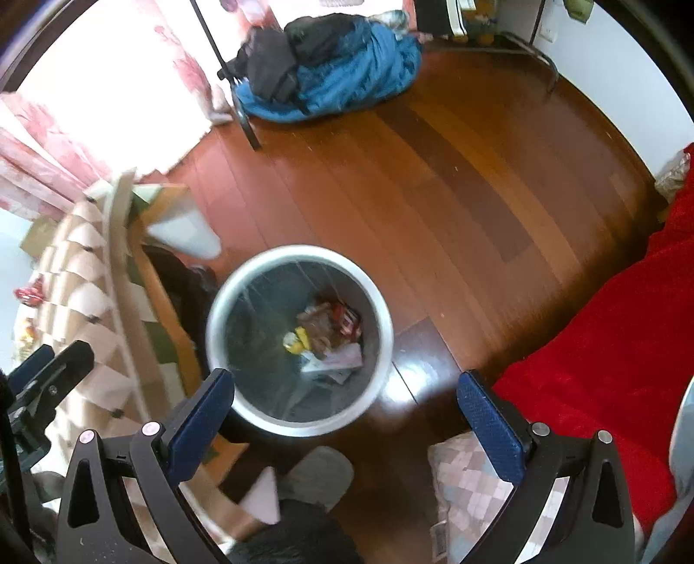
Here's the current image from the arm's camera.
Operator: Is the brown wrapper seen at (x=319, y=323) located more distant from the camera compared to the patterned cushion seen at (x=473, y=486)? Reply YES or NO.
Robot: YES
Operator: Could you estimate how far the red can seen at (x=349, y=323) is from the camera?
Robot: Approximately 50.8 cm
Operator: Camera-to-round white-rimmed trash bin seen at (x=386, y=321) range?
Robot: Approximately 32.1 cm
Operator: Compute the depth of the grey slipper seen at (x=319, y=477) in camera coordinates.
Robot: Approximately 46.6 cm
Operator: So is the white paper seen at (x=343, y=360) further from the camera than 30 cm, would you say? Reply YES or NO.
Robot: YES
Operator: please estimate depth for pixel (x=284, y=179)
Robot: Approximately 71.1 cm
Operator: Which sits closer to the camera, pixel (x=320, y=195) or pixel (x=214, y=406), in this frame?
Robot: Pixel (x=214, y=406)
